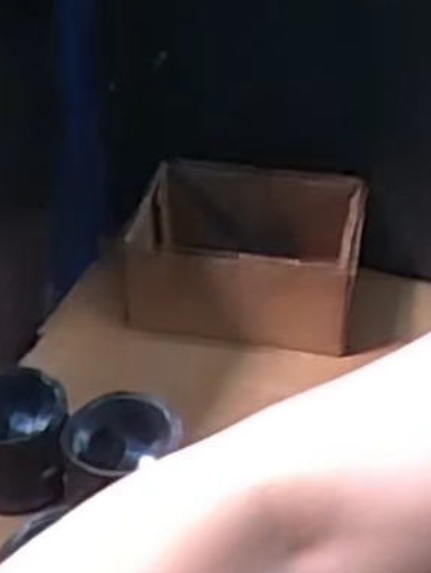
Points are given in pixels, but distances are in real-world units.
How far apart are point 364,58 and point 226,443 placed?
769mm

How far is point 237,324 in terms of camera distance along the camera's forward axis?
888mm

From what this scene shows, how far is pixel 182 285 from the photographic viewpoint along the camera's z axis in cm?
87.6

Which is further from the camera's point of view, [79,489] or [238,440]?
[79,489]

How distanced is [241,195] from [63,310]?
19.6 centimetres

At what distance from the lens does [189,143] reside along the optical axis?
109.9cm

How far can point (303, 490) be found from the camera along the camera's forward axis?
0.31 metres

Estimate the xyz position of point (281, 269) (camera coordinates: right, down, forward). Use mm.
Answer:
(54, -13, 851)

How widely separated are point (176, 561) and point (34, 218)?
2.758ft

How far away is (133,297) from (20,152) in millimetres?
244

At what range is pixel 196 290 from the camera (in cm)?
87.7

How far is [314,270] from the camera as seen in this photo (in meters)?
0.85

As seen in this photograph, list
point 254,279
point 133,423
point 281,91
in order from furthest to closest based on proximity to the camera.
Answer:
1. point 281,91
2. point 254,279
3. point 133,423

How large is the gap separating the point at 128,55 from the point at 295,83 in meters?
0.19

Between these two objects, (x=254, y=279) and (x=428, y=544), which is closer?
(x=428, y=544)

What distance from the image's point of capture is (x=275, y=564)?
12.86 inches

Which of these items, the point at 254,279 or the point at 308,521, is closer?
the point at 308,521

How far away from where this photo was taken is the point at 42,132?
1.02 meters

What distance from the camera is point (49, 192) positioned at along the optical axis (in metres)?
1.10

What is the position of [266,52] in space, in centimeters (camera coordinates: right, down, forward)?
(4.8, -21.7, 99.3)

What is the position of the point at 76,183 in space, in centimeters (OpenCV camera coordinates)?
(-14.6, -10.7, 110.6)

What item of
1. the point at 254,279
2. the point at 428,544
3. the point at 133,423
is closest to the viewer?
the point at 428,544

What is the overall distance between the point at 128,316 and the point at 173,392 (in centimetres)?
7.6
